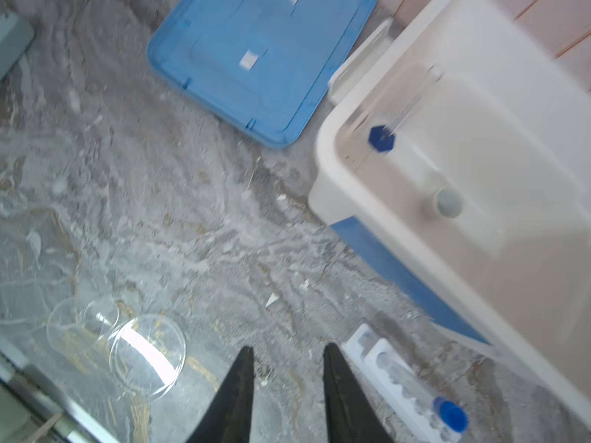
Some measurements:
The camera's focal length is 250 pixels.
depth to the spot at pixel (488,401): 36 cm.
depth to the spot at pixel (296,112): 37 cm.
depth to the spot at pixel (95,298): 30 cm.
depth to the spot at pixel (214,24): 37 cm.
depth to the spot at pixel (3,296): 28 cm.
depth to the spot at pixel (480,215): 39 cm.
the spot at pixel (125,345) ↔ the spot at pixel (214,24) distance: 43 cm.
